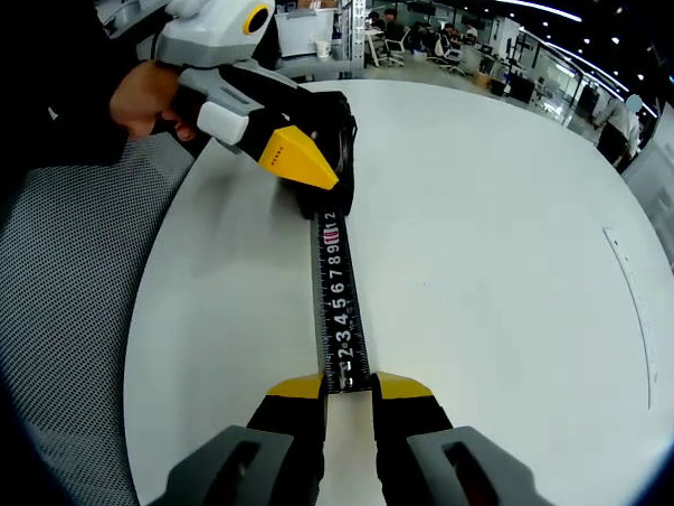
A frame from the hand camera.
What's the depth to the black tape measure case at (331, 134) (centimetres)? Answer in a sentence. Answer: In camera coordinates, the black tape measure case at (331, 134) has a depth of 14.7 centimetres.
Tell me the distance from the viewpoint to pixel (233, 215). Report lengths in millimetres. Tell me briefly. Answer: The distance between the lens and pixel (233, 215) is 200 millimetres.
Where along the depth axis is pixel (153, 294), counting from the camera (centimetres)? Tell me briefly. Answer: Pixel (153, 294) lies at roughly 15.7 centimetres from the camera.
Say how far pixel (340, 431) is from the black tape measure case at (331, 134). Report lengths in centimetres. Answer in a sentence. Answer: The black tape measure case at (331, 134) lies at a distance from pixel (340, 431) of about 18.5 centimetres.
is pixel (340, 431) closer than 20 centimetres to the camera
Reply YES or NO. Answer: YES
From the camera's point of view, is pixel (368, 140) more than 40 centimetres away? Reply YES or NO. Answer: NO
